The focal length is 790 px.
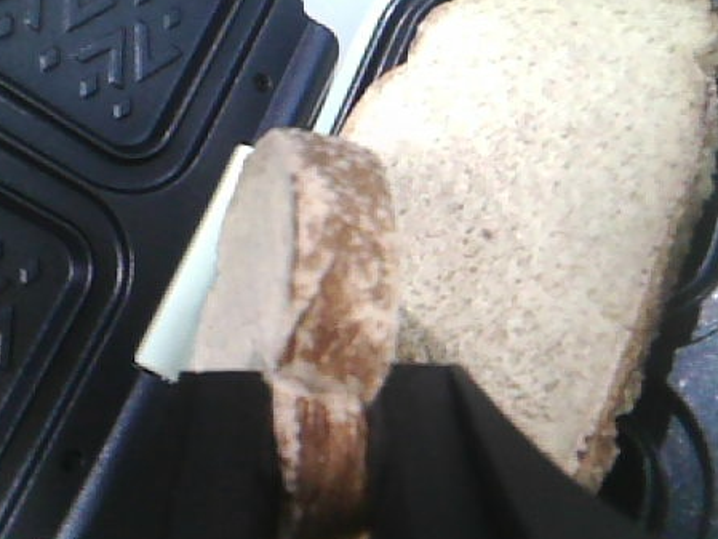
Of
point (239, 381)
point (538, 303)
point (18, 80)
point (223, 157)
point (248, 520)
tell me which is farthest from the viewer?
point (223, 157)

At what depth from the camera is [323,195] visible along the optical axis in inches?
4.53

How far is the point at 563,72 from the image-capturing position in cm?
20.3

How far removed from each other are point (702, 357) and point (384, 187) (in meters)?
0.082

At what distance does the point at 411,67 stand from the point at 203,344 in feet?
0.376

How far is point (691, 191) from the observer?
171mm

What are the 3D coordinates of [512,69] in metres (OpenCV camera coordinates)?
(0.041, -0.054, 0.213)

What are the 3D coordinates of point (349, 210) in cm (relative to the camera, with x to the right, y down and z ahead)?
(-0.1, -0.9, 11.5)

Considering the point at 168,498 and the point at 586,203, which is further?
the point at 586,203

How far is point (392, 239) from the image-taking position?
118mm

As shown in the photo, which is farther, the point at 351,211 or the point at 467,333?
the point at 467,333

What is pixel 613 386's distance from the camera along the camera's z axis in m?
0.156

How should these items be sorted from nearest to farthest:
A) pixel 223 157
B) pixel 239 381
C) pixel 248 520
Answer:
pixel 248 520
pixel 239 381
pixel 223 157

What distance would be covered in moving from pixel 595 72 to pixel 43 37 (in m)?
0.148

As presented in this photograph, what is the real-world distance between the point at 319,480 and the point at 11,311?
13.9cm

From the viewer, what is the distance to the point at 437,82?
0.741ft

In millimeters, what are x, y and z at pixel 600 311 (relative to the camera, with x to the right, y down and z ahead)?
(48, 8, 164)

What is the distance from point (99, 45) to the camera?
0.222 metres

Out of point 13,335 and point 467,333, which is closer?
point 467,333

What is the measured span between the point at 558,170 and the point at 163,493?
5.08 inches

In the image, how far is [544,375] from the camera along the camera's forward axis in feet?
0.539

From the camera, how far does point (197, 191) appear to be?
9.56 inches

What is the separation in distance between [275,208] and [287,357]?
0.026 metres
